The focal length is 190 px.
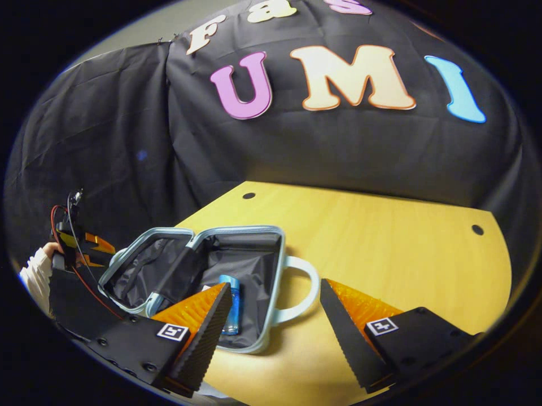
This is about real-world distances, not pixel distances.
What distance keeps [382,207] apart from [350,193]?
15.0 centimetres

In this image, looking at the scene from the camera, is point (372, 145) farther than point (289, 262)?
Yes

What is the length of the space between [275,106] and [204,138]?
19.24 inches

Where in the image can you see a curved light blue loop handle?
[305, 293]

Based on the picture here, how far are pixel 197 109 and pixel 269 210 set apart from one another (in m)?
0.759

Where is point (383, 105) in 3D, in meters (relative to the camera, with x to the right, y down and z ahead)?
(0.361, -0.366, 0.425)

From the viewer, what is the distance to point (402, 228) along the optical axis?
0.415 m

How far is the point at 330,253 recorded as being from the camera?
1.335 feet

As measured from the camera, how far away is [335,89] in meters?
0.484

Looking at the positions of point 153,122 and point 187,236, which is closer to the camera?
point 187,236

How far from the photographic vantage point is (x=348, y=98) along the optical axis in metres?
0.479

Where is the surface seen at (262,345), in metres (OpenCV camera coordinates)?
(-0.013, 0.231, 0.182)

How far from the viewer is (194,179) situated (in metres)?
1.087

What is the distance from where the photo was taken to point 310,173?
71.4cm

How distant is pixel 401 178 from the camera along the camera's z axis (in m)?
0.515

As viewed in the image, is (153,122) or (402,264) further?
(153,122)

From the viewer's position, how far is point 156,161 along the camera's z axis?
3.080ft

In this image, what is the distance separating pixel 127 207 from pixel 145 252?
0.687m
